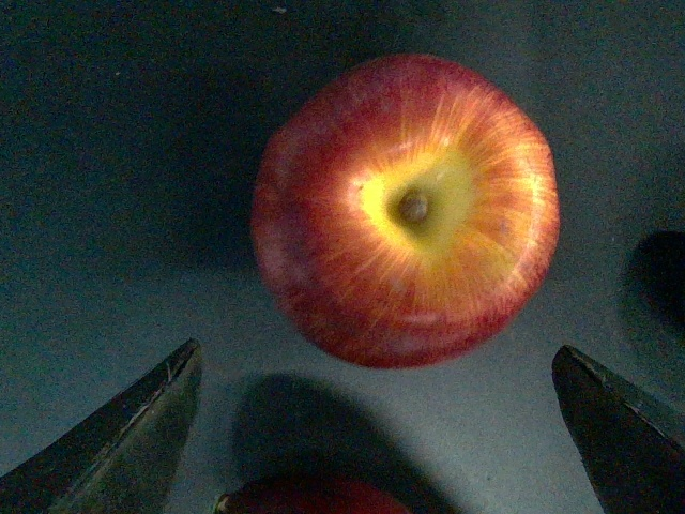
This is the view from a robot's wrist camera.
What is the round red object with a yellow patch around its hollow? An apple
depth of the apple @ [407, 209] About 9.3 cm from the camera.
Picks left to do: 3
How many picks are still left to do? 3 picks
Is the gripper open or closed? The gripper is open, with its two fingers spread apart.
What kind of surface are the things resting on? They are on a plain, dark grey-blue surface in dim light.
